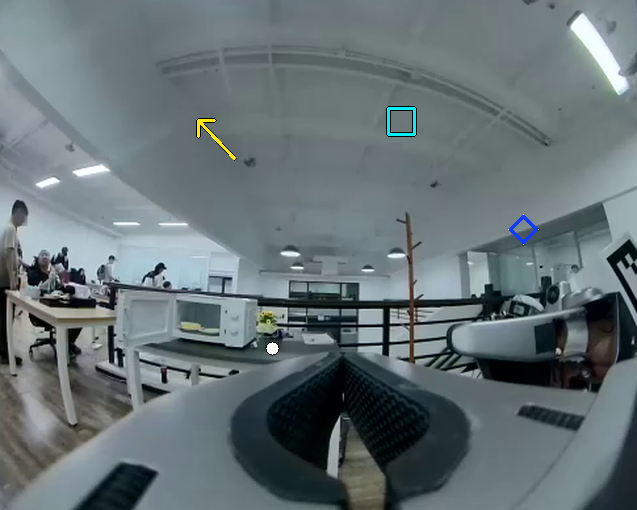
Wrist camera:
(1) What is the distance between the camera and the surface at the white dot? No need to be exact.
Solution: Estimated at 1.0 m.
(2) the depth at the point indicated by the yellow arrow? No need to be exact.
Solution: Somewhere near 2.6 m.
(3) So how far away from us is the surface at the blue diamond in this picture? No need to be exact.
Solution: It's roughly 2.4 m from the lens.
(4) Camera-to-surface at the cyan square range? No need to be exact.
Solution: Roughly 2.5 m from the viewpoint.
